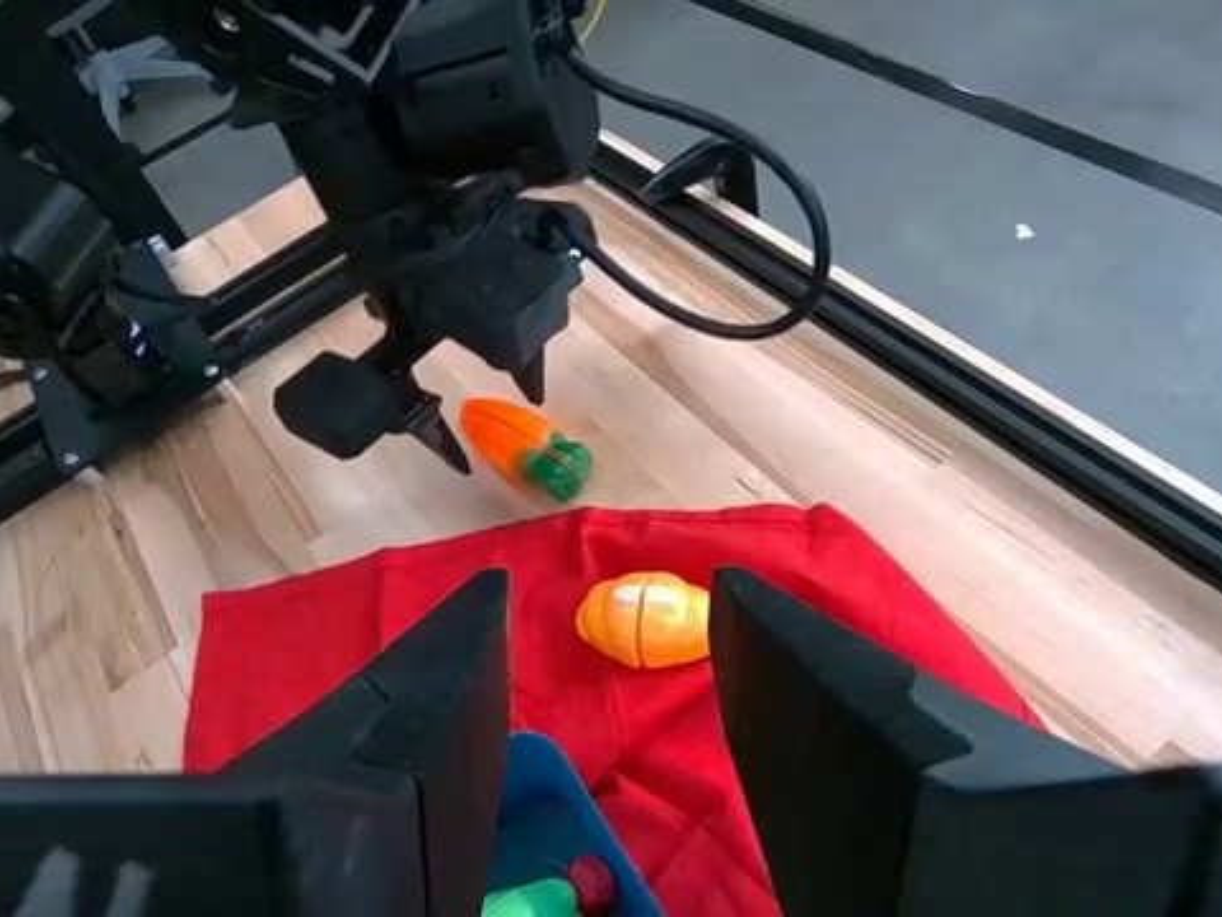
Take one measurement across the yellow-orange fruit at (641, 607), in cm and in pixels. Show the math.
Actual size ≈ 4.4 cm
Opposite edges: (641, 571), (641, 668)
Size in the image = 668 − 571 = 97 px
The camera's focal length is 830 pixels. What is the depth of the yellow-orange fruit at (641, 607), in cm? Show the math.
Depth = focal length × actual size ÷ size in the image = 830 × 4.4 ÷ 97 = 37.6 cm
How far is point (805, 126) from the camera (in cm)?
202.6
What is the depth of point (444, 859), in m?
0.067
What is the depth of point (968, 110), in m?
1.923
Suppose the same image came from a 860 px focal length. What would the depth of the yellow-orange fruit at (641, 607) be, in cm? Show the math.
Depth = focal length × actual size ÷ size in the image = 860 × 4.4 ÷ 97 = 39.0 cm
